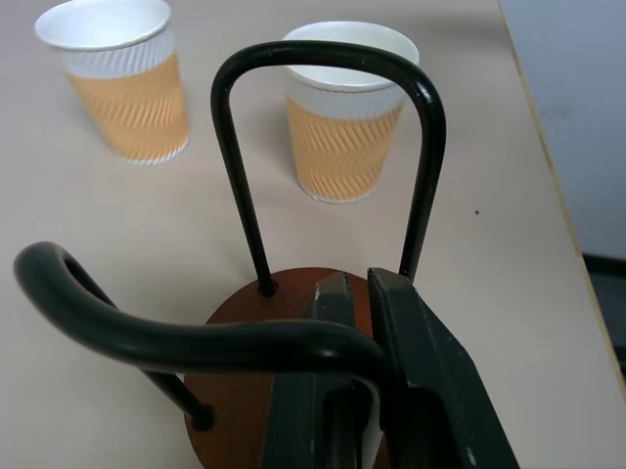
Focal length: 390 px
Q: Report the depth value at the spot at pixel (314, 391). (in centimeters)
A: 6.2 cm
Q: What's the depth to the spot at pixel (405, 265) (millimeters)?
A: 129 mm
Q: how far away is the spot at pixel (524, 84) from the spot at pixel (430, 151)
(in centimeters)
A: 32.1 cm
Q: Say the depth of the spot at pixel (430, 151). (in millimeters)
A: 95 mm
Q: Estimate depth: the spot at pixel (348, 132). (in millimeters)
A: 205 mm
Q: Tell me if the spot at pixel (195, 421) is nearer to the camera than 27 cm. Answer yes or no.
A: yes
